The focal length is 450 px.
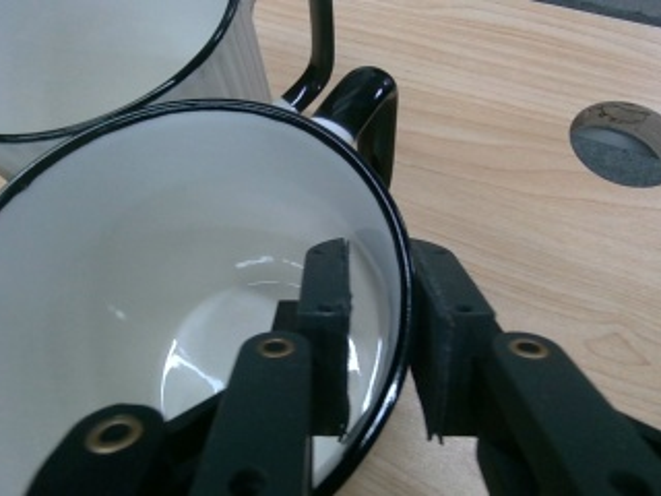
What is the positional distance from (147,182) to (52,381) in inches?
1.84

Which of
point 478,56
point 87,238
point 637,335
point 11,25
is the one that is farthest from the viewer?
point 478,56

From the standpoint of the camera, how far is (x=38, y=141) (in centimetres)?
9.9

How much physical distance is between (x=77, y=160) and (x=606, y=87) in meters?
0.23

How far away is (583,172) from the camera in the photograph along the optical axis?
7.70 inches

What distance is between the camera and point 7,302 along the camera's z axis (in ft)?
0.30

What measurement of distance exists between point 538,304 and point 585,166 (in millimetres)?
76

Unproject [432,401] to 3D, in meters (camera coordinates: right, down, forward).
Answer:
(0.018, 0.027, 0.077)

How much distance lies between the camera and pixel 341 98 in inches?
4.56

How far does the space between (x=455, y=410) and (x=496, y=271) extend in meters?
0.11

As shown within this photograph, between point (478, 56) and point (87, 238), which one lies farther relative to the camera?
point (478, 56)

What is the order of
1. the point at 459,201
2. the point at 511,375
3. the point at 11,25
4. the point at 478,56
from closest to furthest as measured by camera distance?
the point at 511,375
the point at 11,25
the point at 459,201
the point at 478,56

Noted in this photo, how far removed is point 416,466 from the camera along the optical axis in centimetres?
14.9

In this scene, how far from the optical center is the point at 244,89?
0.414 feet

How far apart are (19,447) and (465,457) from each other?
4.96 inches

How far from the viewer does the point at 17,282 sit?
0.09 metres

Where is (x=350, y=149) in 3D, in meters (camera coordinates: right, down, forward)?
(0.003, -0.017, 0.079)

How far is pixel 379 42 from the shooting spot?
24.3 centimetres

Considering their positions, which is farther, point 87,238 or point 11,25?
point 11,25

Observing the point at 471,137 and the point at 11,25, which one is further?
the point at 471,137

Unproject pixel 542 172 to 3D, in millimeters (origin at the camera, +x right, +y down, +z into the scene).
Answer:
(94, -33, 197)

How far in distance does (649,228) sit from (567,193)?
35 mm

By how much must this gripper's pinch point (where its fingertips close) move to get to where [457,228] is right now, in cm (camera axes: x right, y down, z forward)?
(4.3, -1.5, 7.6)

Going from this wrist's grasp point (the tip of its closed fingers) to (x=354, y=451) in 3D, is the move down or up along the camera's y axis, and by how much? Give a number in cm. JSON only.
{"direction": "down", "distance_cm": 1.8}

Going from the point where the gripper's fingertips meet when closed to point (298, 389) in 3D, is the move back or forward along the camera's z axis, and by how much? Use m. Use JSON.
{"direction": "back", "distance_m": 0.052}

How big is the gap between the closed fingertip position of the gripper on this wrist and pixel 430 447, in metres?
0.08

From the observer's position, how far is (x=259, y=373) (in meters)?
0.06
